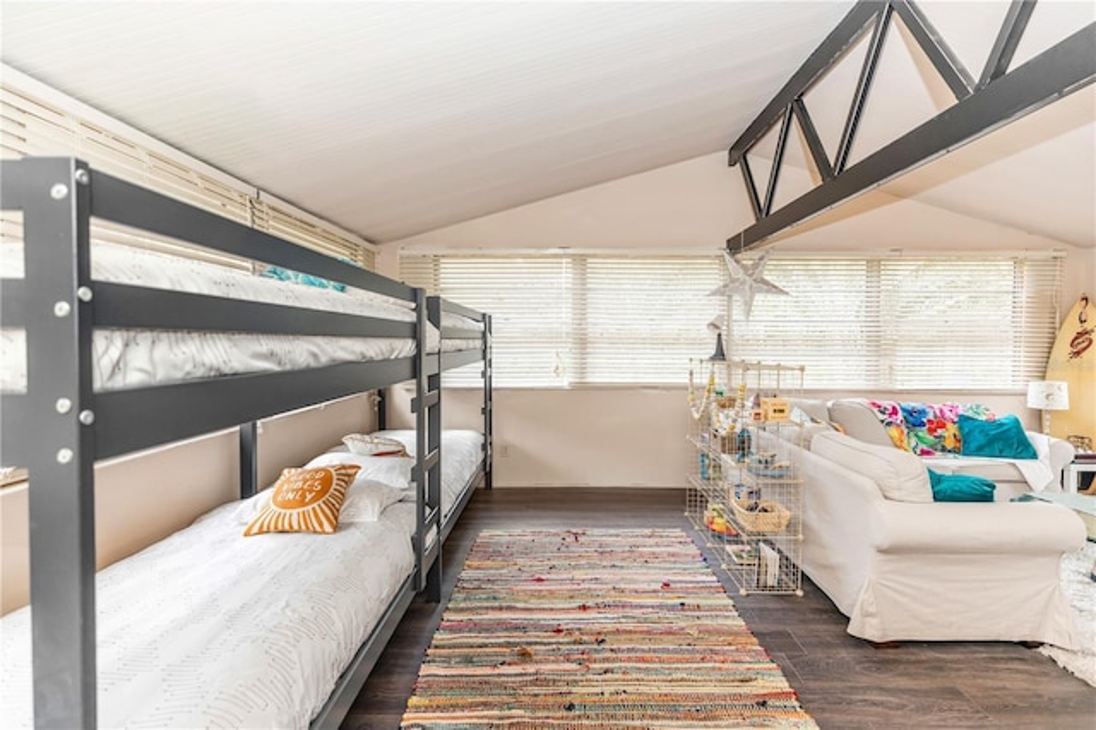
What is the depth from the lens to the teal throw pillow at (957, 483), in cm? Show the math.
Edge pixels: (930, 485), (996, 490)
Physical span parallel to the image plane ≈ 29.2 cm
Span in pixels = √((996 − 930)² + (490 − 485)²) = 66 px
Focal length ≈ 530 px
Distance from the camera = focal length × physical span ÷ span in pixels = 530 × 29.2 ÷ 66 = 234.5 cm
